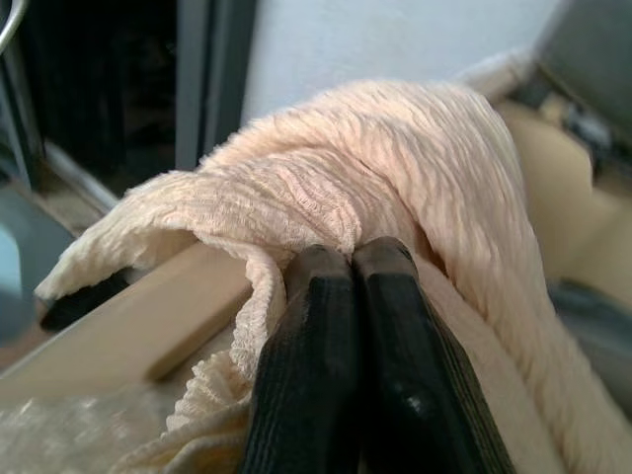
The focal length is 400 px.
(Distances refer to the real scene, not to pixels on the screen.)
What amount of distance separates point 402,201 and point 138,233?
73mm

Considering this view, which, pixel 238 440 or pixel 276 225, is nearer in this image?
pixel 238 440

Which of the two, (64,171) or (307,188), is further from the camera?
(64,171)

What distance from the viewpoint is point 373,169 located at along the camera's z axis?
0.116m

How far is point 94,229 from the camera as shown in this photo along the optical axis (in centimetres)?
11.8

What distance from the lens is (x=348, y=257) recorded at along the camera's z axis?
95 mm

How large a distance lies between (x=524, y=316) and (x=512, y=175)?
0.161 feet

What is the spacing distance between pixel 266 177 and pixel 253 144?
3.1 cm

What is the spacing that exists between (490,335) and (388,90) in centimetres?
7.9

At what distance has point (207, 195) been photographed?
0.334 ft

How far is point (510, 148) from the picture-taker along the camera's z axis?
13.8 cm

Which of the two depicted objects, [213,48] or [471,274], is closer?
[471,274]

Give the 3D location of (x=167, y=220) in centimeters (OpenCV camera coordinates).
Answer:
(-3.8, -0.3, 10.2)

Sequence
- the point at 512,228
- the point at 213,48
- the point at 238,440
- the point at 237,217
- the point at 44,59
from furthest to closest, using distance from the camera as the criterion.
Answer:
the point at 44,59, the point at 213,48, the point at 512,228, the point at 237,217, the point at 238,440

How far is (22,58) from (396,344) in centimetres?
121.1

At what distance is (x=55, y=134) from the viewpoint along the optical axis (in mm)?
1122

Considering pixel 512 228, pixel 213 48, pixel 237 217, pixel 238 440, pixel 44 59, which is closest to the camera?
pixel 238 440

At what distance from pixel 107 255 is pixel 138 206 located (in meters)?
0.016

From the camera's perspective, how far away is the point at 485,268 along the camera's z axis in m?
0.109

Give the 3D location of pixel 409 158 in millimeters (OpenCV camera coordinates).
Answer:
(26, -21, 113)

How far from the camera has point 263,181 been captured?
0.348ft

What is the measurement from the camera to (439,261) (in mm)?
111

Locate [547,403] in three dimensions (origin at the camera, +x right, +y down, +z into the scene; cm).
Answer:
(5.8, 4.2, 9.9)
